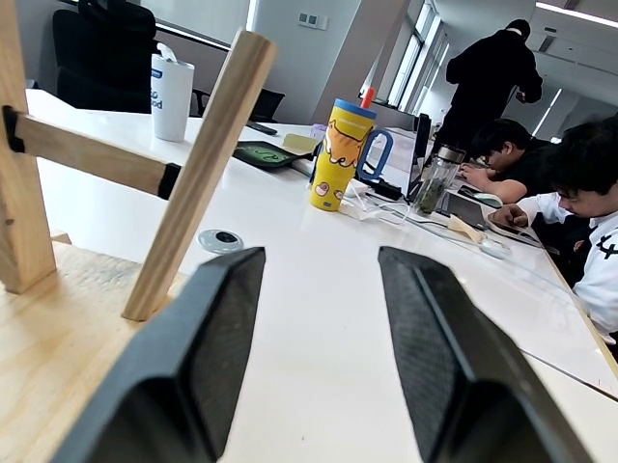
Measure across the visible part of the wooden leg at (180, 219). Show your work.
Real size: about 20.8 cm
Edge pixels: (138, 319), (260, 36)
Apparent size = sqrt((260 - 138)^2 + (319 - 36)^2) = 308 px
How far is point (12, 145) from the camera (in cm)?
18.5
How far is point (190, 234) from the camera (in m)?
0.22
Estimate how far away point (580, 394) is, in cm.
34.1
